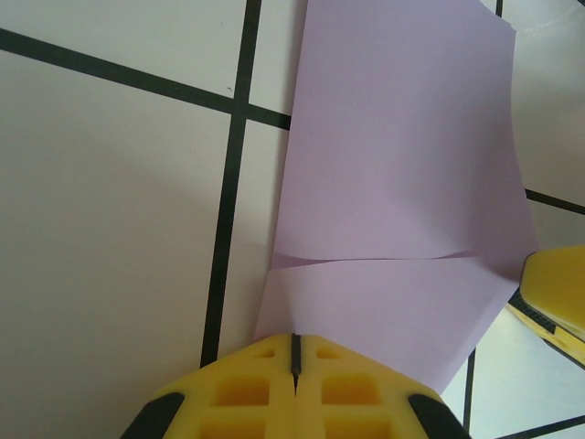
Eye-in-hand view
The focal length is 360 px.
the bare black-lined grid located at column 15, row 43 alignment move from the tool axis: Left by 5.4 cm / up by 7.2 cm
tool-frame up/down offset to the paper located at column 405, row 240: Up by 1.6 cm
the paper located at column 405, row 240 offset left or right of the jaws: Right by 3.5 cm
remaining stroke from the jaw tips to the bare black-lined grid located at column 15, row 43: 0.7 cm
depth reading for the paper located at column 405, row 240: 11.6 cm
